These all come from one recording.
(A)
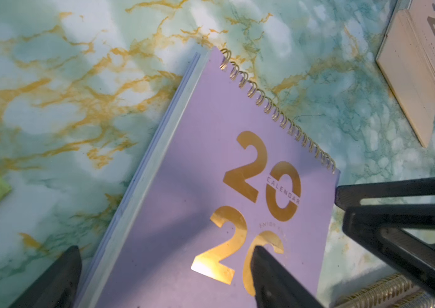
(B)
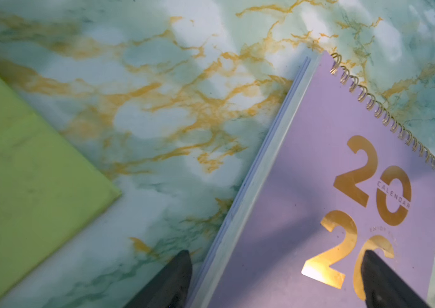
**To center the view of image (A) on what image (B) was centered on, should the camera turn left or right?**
left

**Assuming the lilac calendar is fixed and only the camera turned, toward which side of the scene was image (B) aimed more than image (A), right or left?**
left

